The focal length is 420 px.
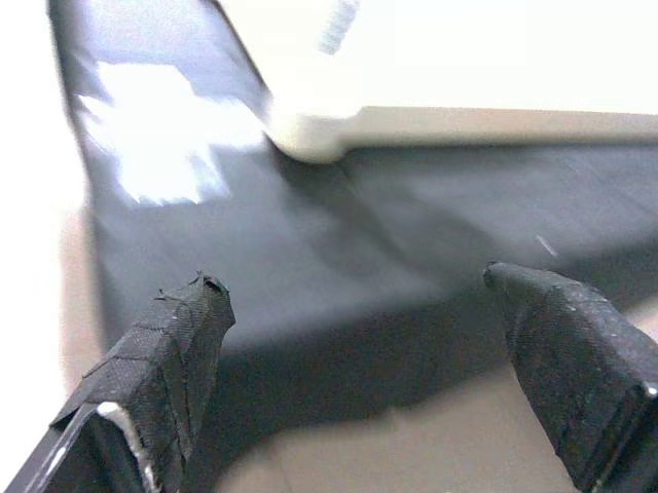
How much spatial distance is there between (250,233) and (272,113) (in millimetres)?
92

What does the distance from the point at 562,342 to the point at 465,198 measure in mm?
190

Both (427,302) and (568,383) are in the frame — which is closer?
(568,383)

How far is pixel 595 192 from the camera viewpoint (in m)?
0.301

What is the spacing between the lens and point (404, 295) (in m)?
0.190

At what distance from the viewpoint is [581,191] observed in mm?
297

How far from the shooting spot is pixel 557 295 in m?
0.079

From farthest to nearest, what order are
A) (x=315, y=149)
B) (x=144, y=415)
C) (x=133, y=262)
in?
(x=315, y=149) > (x=133, y=262) > (x=144, y=415)

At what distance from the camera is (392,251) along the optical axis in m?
0.209

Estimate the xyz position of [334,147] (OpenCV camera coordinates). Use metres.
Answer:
(0.001, -0.059, 0.246)

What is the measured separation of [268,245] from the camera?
190 millimetres

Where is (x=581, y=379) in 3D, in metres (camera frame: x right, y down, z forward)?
(0.042, 0.022, 0.070)

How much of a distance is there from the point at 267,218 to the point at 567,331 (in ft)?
0.493

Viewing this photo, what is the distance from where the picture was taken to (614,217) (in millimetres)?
282

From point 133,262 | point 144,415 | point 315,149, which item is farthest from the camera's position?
point 315,149

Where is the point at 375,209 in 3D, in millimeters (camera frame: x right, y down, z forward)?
(23, -21, 228)

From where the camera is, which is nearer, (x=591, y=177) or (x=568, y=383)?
(x=568, y=383)

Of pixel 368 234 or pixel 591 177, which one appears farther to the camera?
pixel 591 177

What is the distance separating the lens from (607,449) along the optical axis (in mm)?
66

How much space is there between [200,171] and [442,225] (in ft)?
0.436

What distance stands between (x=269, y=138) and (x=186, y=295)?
0.177 metres

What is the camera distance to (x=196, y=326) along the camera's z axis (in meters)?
0.083

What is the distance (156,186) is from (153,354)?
15.5 centimetres
